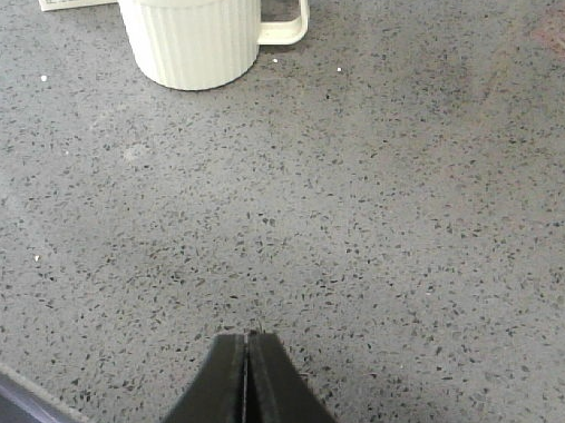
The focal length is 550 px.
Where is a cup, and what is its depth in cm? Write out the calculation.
Position in the image: (196, 38)
Edge pixels: (129, 38), (299, 38)
Size in pixels = 299 - 129 = 170 px
Real size: about 9.4 cm
Distance = focal length * real size / size in pixels = 550 * 9.4 / 170 = 30.4 cm
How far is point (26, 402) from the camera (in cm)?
23.0
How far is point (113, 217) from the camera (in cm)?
26.7
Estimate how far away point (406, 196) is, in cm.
26.6
